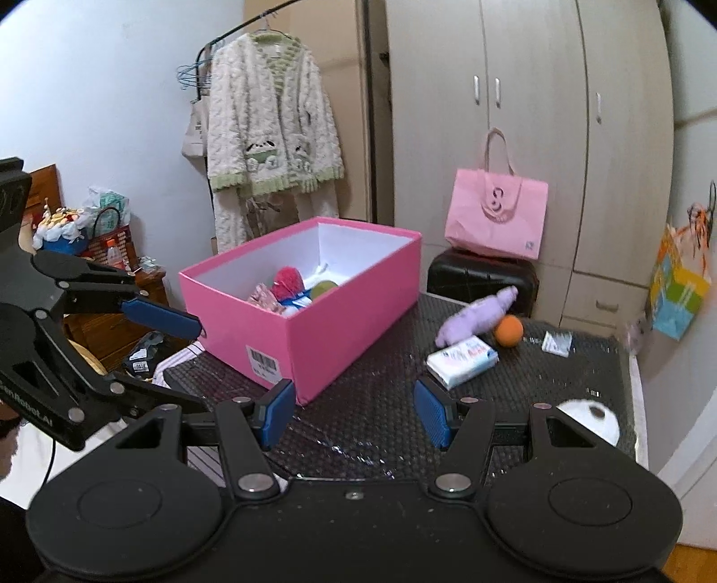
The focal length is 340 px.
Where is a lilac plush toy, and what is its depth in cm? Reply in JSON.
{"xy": [479, 316], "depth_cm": 39.7}
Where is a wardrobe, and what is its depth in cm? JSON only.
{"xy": [573, 80], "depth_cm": 70.5}
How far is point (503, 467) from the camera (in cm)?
24.7
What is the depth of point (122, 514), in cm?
3.8
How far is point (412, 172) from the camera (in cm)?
114.0
